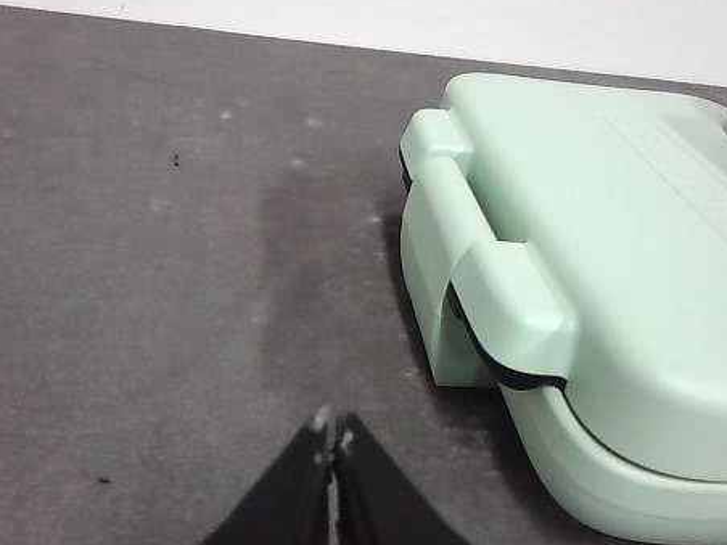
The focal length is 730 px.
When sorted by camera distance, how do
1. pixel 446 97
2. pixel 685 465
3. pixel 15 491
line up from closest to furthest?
pixel 685 465, pixel 15 491, pixel 446 97

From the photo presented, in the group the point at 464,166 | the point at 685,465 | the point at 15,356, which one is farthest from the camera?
the point at 464,166

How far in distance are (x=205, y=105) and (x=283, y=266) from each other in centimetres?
20.8

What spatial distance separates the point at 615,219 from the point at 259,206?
209 mm

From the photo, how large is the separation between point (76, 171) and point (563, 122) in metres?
0.266

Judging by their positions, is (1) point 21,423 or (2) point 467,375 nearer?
(1) point 21,423

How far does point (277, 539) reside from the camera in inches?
3.23

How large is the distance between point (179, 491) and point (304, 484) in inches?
6.65

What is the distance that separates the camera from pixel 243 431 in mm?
273

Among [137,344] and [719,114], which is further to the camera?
[719,114]

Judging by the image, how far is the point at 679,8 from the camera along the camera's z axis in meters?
0.729

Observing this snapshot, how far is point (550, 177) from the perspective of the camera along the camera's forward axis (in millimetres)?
295

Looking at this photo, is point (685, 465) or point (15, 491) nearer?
point (685, 465)

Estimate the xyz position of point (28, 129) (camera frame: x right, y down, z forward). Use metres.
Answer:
(-0.207, -0.088, 0.444)

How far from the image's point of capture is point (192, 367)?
0.972 feet

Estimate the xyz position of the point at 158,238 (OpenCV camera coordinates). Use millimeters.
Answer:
(-105, -17, 369)

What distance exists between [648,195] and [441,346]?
0.101 metres

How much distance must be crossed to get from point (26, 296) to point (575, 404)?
9.09 inches

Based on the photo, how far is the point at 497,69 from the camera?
70.7cm

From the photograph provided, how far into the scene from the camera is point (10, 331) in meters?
0.296

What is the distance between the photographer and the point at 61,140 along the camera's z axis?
17.36 inches

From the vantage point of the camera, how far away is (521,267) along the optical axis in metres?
0.250

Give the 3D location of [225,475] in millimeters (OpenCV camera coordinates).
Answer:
(-48, 71, 256)
